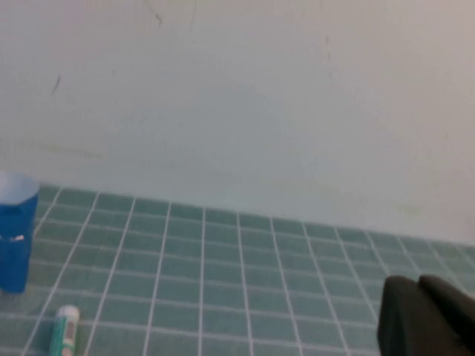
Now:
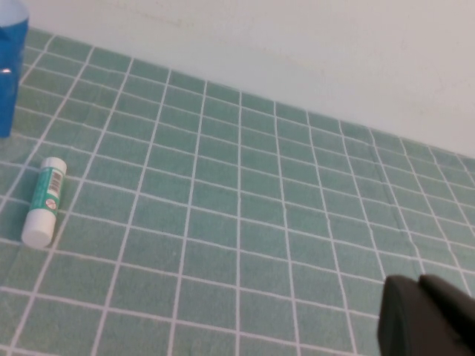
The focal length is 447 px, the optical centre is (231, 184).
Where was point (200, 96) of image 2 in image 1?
[200, 223]
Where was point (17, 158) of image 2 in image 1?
[33, 310]
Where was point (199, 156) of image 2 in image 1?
[205, 282]
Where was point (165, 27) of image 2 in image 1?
[162, 167]
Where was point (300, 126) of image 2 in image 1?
[299, 238]
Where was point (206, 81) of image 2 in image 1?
[204, 209]
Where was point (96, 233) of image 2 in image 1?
out of view
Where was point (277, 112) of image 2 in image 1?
[274, 227]
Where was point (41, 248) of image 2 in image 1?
out of view
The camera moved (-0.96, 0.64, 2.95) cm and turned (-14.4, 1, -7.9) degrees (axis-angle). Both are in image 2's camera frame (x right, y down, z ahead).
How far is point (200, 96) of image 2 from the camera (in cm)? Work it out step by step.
Same point in image 1: (200, 223)
Lens distortion: small
With the camera's turn undone = (200, 223) rotated by (14.4, -1, 7.9) degrees = (194, 105)
Shift in y = 105 - 96 = 9 px, too small to triangulate
Depth ≈ 58.0 cm
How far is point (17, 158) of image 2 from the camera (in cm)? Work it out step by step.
Same point in image 1: (33, 310)
Lens distortion: small
With the camera's turn undone = (33, 310) rotated by (14.4, -1, 7.9) degrees = (22, 167)
Shift in y = 167 - 158 = 9 px, too small to triangulate
Depth ≈ 39.8 cm
